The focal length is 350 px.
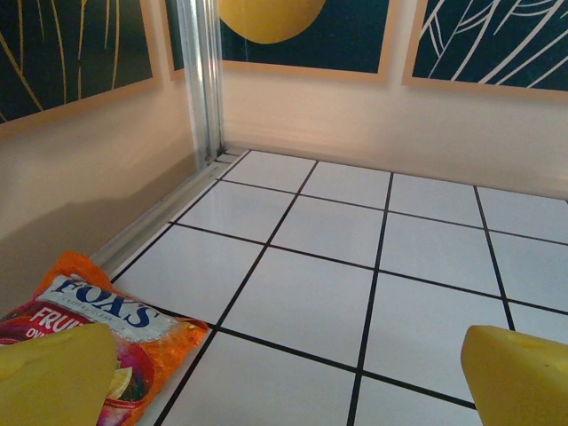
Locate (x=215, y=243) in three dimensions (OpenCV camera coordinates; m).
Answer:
(-0.062, 0.026, 0.324)

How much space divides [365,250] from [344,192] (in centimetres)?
10.8

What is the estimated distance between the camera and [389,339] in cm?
23.9

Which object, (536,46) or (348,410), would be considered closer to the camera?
(348,410)

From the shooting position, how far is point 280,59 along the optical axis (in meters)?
0.47

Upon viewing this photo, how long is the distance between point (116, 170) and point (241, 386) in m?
0.28

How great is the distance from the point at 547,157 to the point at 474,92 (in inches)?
4.64

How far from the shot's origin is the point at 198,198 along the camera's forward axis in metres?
0.39

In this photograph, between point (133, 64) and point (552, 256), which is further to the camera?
point (133, 64)

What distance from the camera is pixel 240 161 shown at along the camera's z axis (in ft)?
1.56

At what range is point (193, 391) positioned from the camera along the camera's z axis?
0.672 feet

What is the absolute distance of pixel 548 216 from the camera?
374mm

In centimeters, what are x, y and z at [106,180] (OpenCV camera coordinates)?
(-18.6, -3.6, 36.9)

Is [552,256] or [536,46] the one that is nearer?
[552,256]

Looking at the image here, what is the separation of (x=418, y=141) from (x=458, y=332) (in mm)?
281

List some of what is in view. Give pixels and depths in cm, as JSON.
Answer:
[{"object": "packet", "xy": [122, 318], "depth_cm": 20.8}]

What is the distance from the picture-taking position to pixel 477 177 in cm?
45.2

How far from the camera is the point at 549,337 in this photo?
9.54 inches
